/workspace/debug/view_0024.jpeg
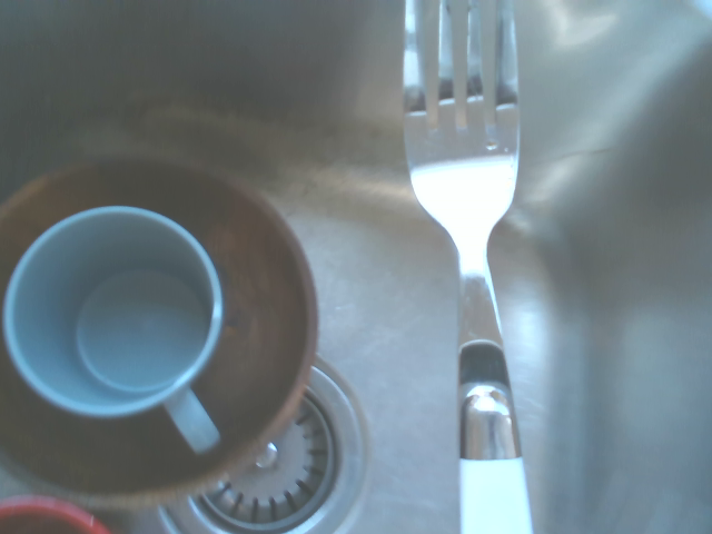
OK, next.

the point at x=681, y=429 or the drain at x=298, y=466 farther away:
The drain at x=298, y=466.
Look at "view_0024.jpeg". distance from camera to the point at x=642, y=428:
32.0 cm.
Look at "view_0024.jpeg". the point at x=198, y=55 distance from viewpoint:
36.5 cm.
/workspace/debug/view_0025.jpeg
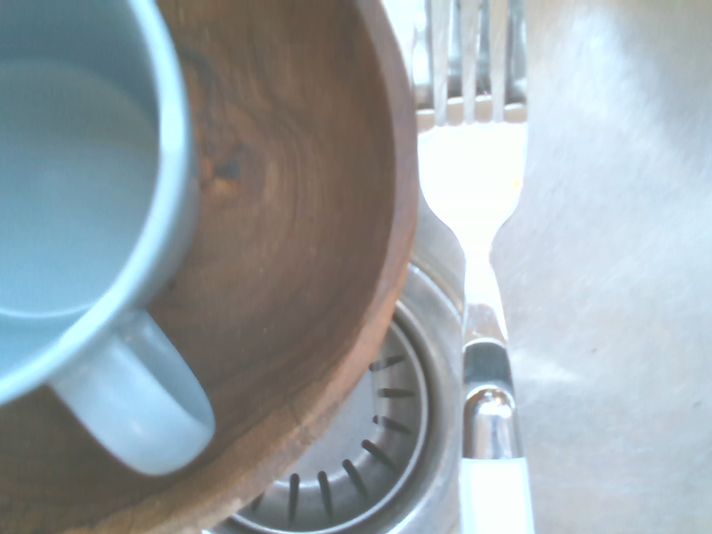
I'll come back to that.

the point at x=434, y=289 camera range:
19.5 cm.
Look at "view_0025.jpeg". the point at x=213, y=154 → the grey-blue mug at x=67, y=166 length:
3.5 cm.
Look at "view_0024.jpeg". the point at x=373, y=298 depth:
38.4 cm.
